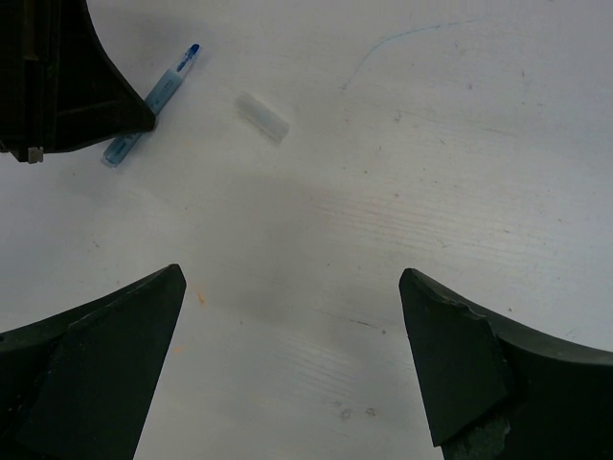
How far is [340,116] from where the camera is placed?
0.789ft

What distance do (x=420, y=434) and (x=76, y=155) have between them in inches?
11.87

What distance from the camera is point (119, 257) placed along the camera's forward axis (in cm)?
26.3

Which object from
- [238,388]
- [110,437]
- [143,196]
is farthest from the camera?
[143,196]

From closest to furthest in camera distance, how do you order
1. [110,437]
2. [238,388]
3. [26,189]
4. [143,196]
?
[110,437] → [238,388] → [143,196] → [26,189]

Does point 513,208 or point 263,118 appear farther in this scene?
point 263,118

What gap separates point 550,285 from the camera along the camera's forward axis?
0.687ft

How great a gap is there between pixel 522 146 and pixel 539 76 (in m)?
0.043

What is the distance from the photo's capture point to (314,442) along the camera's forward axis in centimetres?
22.7

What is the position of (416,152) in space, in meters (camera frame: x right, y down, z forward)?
(0.067, -0.051, 0.230)

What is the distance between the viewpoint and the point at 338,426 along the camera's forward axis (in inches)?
8.87

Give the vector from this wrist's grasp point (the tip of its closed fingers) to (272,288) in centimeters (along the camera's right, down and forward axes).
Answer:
(-1.6, 1.7, 9.1)

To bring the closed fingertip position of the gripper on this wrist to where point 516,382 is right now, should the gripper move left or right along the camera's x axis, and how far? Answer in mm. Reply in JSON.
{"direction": "right", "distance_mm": 46}

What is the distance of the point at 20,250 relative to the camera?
28.0cm

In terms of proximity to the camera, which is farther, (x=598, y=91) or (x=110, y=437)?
(x=598, y=91)

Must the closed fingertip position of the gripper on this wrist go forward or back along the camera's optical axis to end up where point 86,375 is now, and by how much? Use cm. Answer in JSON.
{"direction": "back", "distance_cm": 6.4}

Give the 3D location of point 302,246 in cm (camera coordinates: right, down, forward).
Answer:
(-0.3, 0.7, 23.9)

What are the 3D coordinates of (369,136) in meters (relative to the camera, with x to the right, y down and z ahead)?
(0.039, -0.062, 0.236)

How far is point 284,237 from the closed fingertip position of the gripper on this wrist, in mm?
93

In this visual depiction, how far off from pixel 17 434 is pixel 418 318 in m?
0.111

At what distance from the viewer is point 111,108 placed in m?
0.224

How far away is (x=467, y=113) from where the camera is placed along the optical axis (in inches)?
8.87

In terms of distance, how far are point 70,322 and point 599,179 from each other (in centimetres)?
25.7

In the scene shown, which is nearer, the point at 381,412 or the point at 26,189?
the point at 381,412

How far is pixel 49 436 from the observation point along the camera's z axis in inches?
2.96

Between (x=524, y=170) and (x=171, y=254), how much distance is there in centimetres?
22.8

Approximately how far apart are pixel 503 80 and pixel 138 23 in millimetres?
257
